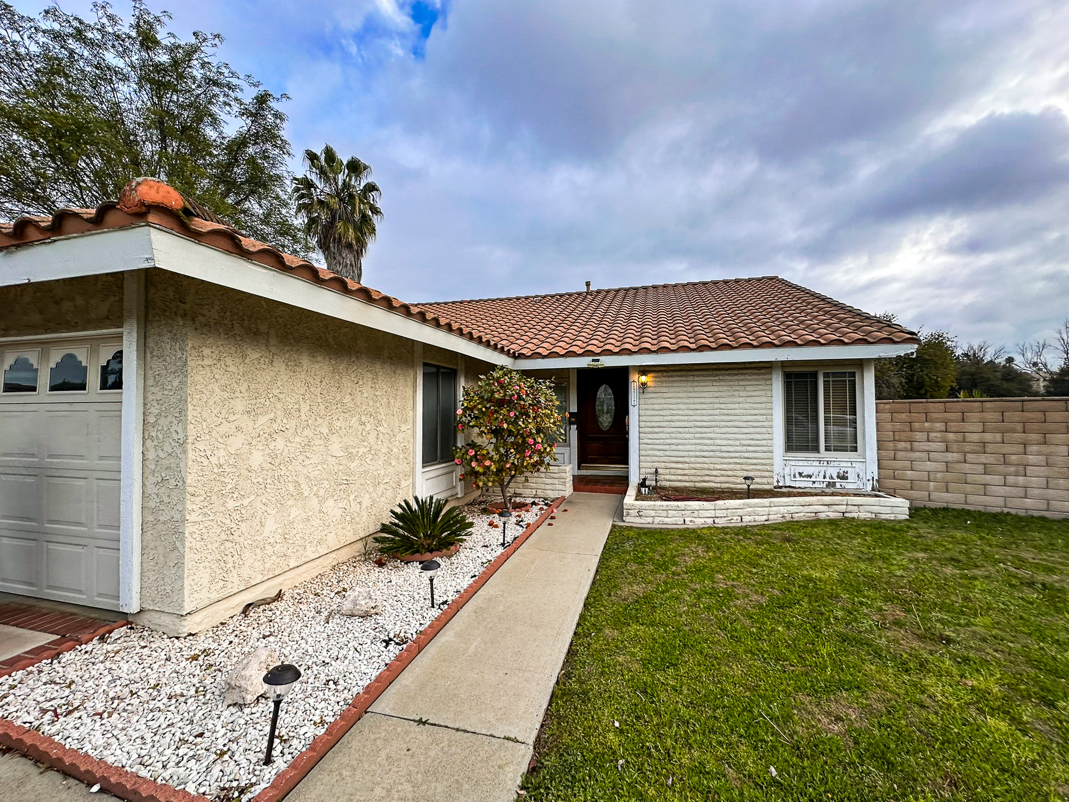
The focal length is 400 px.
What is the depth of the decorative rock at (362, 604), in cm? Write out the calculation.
Opposite edges: (342, 603), (383, 603)
True size ≈ 37.1 cm
Size in pixels = 383 − 342 = 41 px
Depth = focal length × true size / size in pixels = 400 × 37.1 / 41 = 362.0 cm
